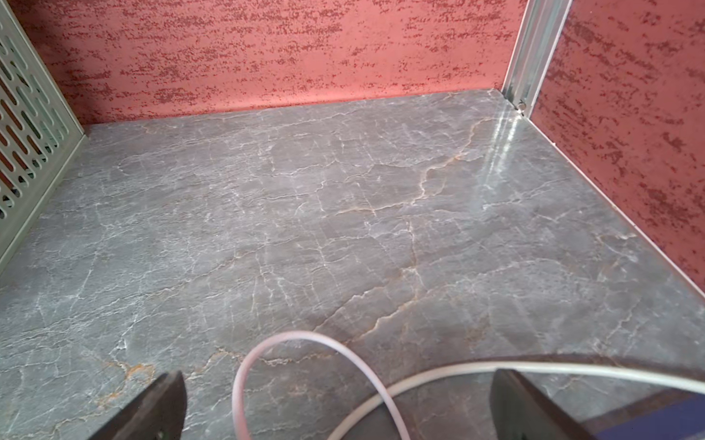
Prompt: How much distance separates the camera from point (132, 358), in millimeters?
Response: 198 millimeters

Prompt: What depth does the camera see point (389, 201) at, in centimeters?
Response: 29.3 centimeters

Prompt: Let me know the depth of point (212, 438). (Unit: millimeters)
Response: 171 millimeters

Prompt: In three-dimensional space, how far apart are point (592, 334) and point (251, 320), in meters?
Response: 0.214 meters

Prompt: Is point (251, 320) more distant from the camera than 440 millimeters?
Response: No

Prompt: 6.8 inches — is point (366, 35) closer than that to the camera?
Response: No

